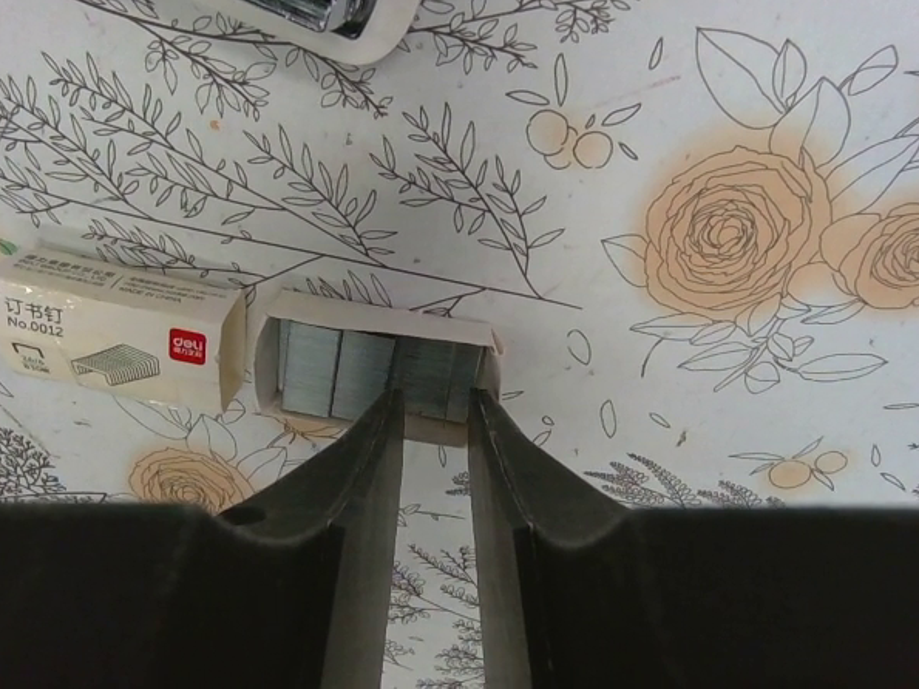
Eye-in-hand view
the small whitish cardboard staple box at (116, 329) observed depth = 14 cm
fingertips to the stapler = 9 cm
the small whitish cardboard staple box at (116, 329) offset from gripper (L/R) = Left by 7 cm
